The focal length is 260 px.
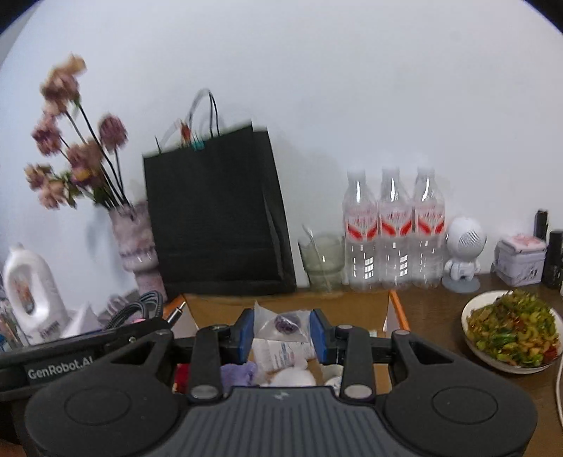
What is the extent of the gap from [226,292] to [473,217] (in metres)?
0.51

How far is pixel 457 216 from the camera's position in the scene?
1.418 ft

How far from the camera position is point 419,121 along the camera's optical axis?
1.288ft

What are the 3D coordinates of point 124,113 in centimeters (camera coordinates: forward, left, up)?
(53.1, 42.1, 37.3)

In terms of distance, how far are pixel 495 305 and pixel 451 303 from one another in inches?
4.04

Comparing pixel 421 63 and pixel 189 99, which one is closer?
pixel 421 63

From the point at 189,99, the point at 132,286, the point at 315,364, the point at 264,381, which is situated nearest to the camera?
the point at 264,381

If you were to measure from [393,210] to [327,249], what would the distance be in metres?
0.15

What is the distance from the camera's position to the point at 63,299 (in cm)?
92.5

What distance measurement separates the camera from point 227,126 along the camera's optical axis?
1.605 ft

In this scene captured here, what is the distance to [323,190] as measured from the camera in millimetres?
490

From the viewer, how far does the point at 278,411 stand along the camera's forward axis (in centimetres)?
4.9

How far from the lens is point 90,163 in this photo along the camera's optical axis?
0.38 meters

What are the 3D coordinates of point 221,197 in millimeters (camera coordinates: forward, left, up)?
(426, 102, 94)

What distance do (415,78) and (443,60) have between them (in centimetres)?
8.4

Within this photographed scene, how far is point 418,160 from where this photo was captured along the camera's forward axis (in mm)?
420

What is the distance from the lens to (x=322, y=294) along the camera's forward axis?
1.173 ft

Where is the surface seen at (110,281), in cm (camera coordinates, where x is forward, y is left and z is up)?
(75.3, 59.0, -9.6)

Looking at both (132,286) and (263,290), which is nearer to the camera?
(263,290)

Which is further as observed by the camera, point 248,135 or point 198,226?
point 198,226

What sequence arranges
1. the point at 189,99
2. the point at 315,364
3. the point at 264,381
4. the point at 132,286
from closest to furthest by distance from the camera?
the point at 264,381 < the point at 315,364 < the point at 189,99 < the point at 132,286

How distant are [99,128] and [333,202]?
0.48 meters

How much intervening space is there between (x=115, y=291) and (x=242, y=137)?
71.0 cm
